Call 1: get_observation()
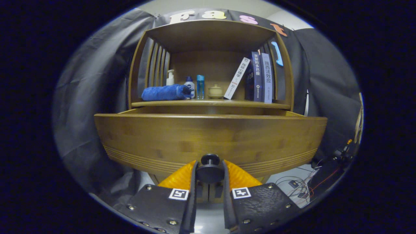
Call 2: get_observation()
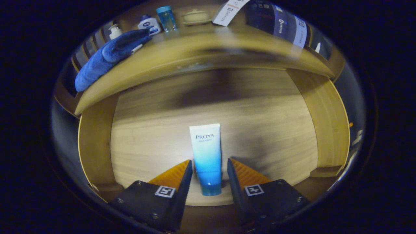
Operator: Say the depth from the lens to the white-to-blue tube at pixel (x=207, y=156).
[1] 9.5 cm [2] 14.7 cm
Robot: [2] 14.7 cm
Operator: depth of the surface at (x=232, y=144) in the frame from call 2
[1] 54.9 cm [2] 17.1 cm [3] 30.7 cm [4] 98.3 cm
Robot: [2] 17.1 cm
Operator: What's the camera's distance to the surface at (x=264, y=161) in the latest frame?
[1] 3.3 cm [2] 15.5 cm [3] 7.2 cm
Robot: [2] 15.5 cm
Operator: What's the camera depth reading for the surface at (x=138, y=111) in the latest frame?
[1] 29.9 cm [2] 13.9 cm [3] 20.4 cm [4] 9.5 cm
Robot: [3] 20.4 cm
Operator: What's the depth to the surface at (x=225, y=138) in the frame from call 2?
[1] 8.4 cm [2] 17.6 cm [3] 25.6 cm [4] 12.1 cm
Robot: [2] 17.6 cm
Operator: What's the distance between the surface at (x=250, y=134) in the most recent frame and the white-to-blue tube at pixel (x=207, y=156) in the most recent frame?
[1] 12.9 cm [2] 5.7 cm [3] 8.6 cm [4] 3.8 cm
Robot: [3] 8.6 cm
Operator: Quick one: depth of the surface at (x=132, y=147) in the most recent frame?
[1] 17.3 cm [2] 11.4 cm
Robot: [1] 17.3 cm
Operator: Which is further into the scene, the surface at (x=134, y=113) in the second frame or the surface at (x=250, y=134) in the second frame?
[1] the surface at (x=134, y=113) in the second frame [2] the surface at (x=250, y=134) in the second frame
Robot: [1] the surface at (x=134, y=113) in the second frame
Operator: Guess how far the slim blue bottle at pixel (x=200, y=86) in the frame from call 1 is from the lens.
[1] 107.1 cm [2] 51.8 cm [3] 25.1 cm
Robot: [2] 51.8 cm
